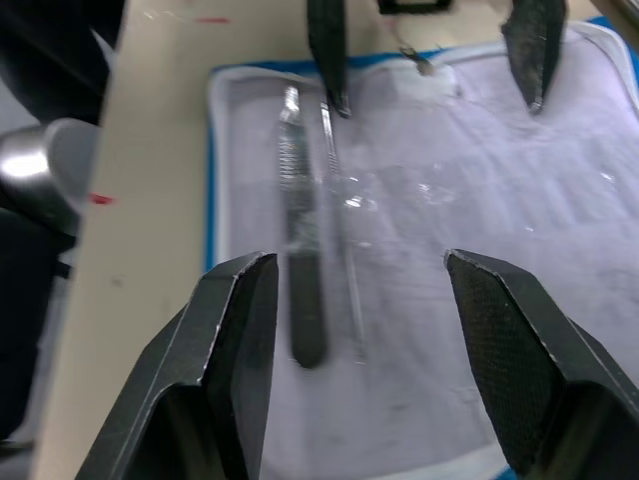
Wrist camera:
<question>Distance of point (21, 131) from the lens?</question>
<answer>283 mm</answer>
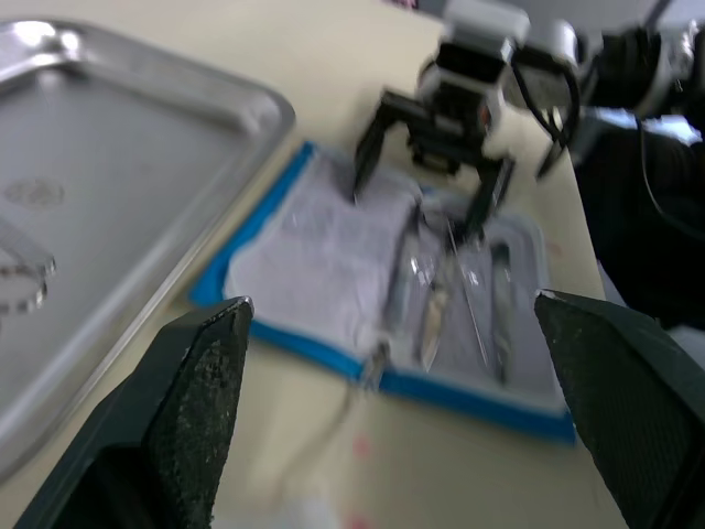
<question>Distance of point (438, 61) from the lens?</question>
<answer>257 mm</answer>
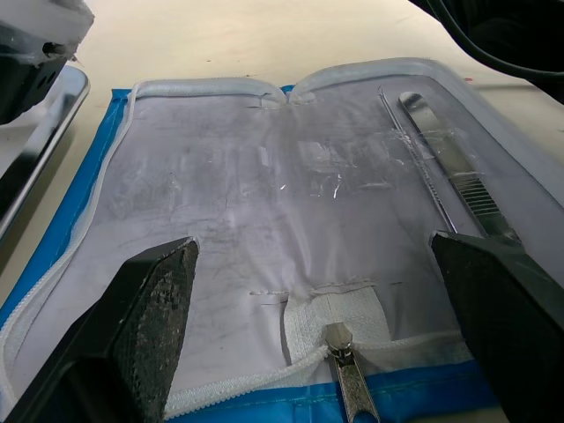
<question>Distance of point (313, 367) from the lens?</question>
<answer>88 mm</answer>
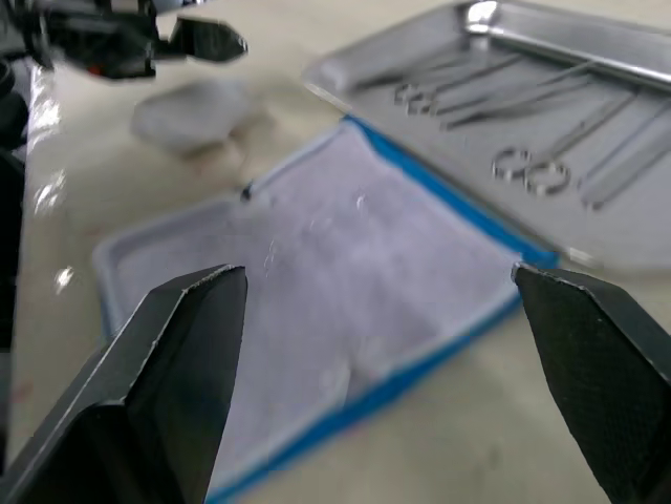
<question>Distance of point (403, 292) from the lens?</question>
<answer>206 mm</answer>
